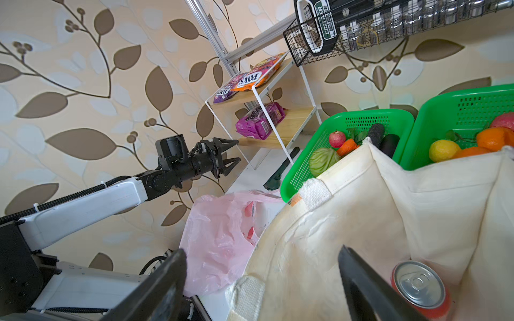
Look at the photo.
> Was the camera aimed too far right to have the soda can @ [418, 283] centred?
No
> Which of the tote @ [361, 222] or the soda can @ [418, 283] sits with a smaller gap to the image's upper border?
The tote
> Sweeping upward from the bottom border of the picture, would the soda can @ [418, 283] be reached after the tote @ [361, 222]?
No
